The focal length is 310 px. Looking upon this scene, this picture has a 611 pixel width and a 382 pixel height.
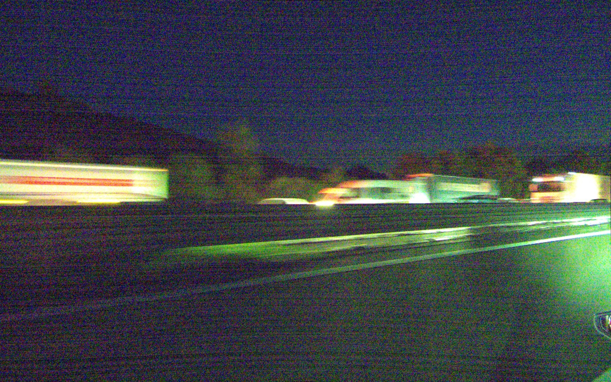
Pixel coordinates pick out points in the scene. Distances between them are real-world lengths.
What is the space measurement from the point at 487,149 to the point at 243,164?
142 feet

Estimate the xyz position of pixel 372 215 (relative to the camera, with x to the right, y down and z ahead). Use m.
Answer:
(1.75, 0.58, 8.50)

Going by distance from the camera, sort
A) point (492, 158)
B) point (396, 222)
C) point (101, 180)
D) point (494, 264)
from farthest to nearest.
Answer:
1. point (492, 158)
2. point (101, 180)
3. point (396, 222)
4. point (494, 264)

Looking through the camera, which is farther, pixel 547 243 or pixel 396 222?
pixel 547 243

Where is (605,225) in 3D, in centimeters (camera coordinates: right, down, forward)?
(1496, 153, 1573)

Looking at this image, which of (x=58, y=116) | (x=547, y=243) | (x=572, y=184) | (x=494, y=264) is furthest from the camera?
(x=58, y=116)

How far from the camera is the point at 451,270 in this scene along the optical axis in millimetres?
6093

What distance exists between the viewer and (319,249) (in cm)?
763

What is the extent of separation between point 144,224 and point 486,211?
437 inches

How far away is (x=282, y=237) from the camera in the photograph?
7001mm

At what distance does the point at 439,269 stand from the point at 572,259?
3787mm

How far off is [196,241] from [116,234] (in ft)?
4.52

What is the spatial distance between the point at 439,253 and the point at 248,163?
30440mm

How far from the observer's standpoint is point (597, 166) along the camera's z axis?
77.0m

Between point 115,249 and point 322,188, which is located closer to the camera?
point 115,249

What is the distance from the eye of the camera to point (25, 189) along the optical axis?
44.6 ft

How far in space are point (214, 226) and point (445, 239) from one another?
24.0 ft

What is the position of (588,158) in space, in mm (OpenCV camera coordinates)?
(68634, -8217, 76711)

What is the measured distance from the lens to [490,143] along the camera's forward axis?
55.6 metres

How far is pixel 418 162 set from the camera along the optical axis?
47368 mm

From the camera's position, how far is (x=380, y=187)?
20225mm

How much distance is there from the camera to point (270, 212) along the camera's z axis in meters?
6.83

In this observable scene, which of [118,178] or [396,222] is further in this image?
[118,178]
